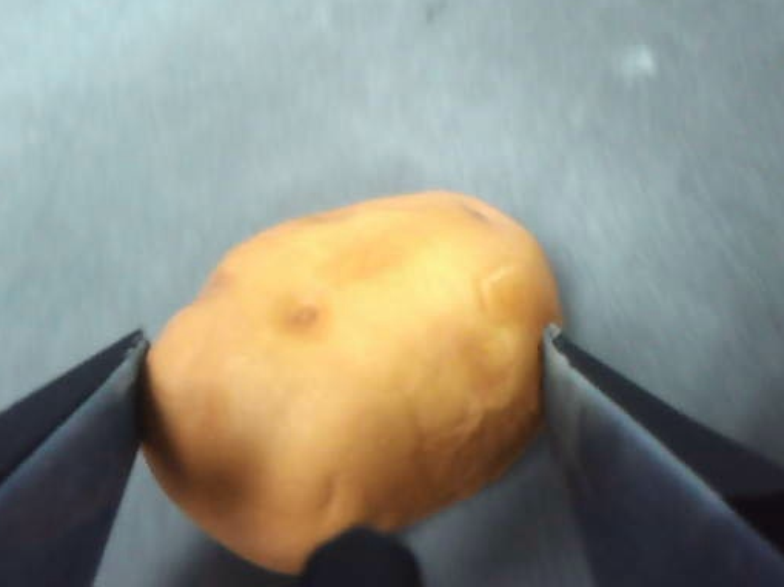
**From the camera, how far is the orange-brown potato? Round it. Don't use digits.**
ten centimetres

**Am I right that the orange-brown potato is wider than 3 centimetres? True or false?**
true

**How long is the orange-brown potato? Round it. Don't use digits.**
eight centimetres

